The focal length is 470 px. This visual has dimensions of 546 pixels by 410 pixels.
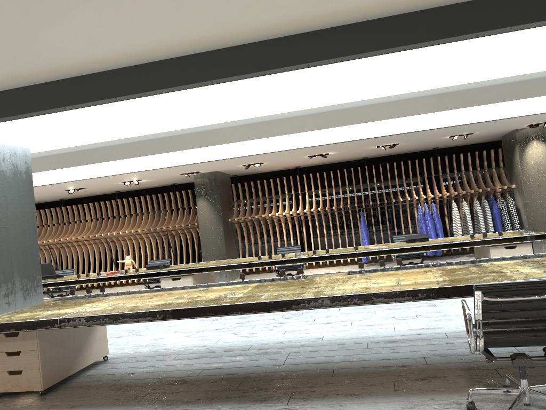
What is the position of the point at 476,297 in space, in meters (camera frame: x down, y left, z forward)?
(0.60, -1.22, 2.84)

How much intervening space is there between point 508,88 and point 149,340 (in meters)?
5.65

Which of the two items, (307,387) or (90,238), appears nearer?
(307,387)

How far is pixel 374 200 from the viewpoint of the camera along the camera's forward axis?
1905 cm

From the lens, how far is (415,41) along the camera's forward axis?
3461mm

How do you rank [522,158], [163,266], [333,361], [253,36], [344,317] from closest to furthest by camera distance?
1. [253,36]
2. [333,361]
3. [344,317]
4. [163,266]
5. [522,158]

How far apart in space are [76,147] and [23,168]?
1613 millimetres

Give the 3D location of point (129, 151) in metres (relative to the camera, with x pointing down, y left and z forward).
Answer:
(-0.67, 2.14, 7.03)

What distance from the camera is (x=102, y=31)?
3.21 meters

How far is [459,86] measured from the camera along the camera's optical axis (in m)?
5.88

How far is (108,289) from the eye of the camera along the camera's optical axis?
524 inches

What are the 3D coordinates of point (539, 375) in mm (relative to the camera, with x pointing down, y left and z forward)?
(1332, -1993, 3538)

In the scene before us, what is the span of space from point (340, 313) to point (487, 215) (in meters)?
5.99

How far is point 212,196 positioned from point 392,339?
7631 millimetres

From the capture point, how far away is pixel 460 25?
11.2ft

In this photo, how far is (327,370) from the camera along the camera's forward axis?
421cm

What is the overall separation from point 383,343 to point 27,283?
3.90 metres

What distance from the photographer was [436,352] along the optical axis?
4.36m

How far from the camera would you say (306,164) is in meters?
12.7

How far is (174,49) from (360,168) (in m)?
14.1

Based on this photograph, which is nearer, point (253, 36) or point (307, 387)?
point (253, 36)

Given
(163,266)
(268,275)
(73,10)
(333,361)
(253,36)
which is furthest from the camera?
(268,275)

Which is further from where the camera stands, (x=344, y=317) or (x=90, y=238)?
(x=90, y=238)
